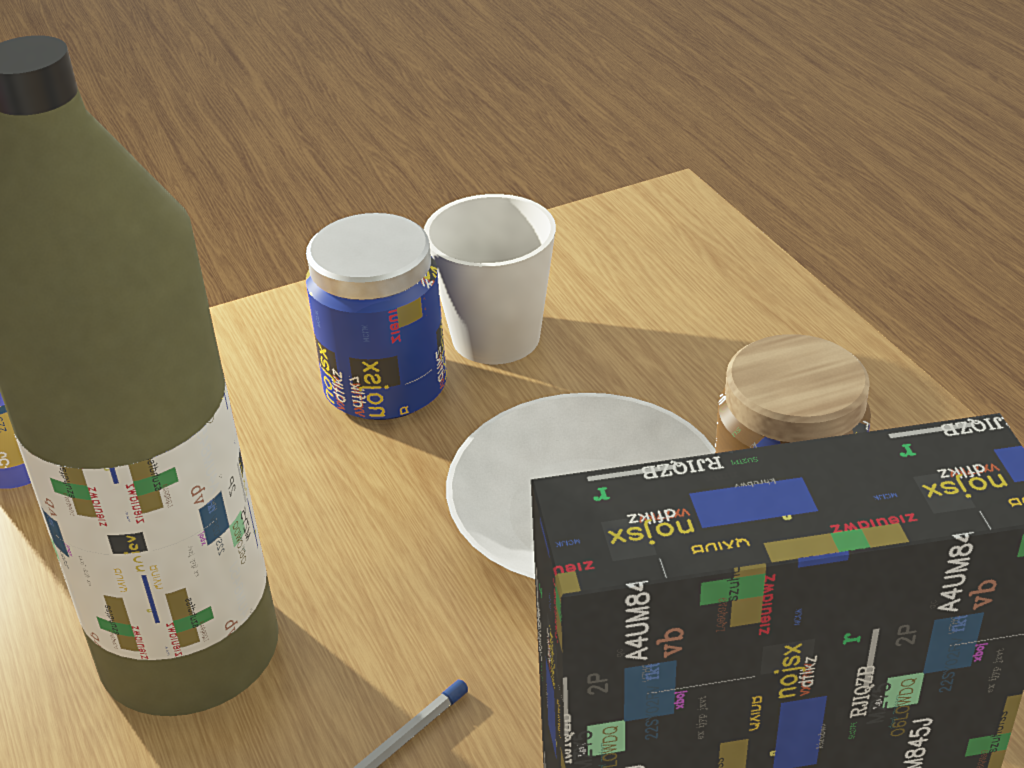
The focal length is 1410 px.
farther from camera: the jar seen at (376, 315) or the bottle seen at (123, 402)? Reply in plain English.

The jar.

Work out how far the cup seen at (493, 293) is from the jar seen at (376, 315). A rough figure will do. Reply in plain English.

They're about 3 in apart.

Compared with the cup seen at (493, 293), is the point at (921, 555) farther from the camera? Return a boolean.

false

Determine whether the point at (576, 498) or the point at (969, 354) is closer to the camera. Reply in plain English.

The point at (576, 498) is closest.

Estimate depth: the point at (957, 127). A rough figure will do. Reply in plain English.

Depth: 107 in.

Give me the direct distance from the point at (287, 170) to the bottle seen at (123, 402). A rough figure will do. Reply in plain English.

I get 87 in.

